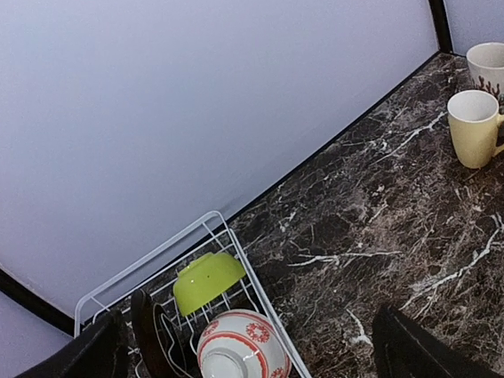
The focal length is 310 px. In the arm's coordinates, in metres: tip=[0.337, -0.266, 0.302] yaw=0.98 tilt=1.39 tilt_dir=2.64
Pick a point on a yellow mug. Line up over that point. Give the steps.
Yellow mug: pixel (476, 131)
Going straight down, the gripper lands: below the image
Offset right in the image ≈ 0.254 m
Offset up in the image ≈ 0.253 m
Image right, in the arm's axes = (cos(yaw), sin(yaw)) = (cos(0.98), sin(0.98)) = (0.557, 0.830)
Image up, in the arm's axes = (-sin(yaw), cos(yaw)) = (-0.830, 0.557)
Move = offset right × image right + offset up × image up = 0.254 × (0.557, 0.830) + 0.253 × (-0.830, 0.557) = (-0.069, 0.352) m
Goal = tip + move = (0.337, -0.266) + (-0.069, 0.352) = (0.268, 0.086) m
Distance to move = √((-0.069)² + 0.352²) = 0.359 m
Lined up to begin with (within 0.02 m)? 0.359 ≥ 0.02, so no
